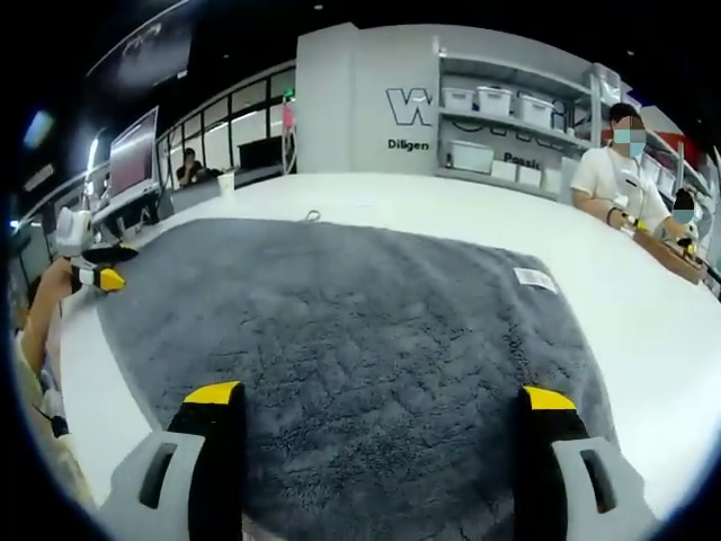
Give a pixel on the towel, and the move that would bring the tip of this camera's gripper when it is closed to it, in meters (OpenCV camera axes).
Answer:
[361,339], offset (-0.018, -0.017, 0.021)

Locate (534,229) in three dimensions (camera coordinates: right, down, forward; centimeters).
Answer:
(32.6, -10.3, 39.1)

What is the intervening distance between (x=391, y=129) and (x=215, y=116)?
3.841 metres

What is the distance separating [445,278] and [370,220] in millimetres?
217

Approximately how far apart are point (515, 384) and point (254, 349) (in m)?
0.164

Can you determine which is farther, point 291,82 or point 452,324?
point 291,82

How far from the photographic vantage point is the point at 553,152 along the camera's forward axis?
5.784 ft

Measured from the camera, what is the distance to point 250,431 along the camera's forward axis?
0.091 m

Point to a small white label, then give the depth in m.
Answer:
(534, 278), 0.213 m

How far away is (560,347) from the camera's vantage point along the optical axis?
129 mm

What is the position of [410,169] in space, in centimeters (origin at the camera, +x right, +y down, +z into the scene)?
(43.2, -124.5, 245.3)

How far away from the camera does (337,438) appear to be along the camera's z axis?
93 mm

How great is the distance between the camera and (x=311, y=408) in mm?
107

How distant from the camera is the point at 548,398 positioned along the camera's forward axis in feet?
0.247

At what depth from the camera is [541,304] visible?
0.174m

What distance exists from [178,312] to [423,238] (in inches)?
11.52

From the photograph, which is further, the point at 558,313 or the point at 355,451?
the point at 558,313

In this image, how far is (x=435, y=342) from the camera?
14.5 centimetres

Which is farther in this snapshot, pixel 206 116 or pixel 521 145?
pixel 206 116

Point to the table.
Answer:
(631,303)
